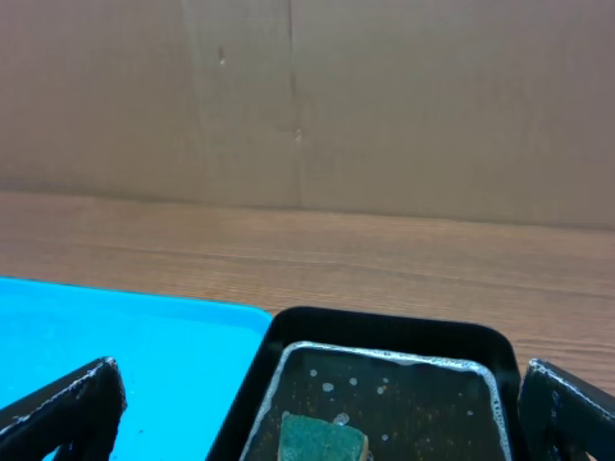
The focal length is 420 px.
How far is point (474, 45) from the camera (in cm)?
50.3
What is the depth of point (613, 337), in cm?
37.5
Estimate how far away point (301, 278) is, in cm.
47.8
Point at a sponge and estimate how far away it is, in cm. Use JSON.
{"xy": [315, 441], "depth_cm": 25.2}
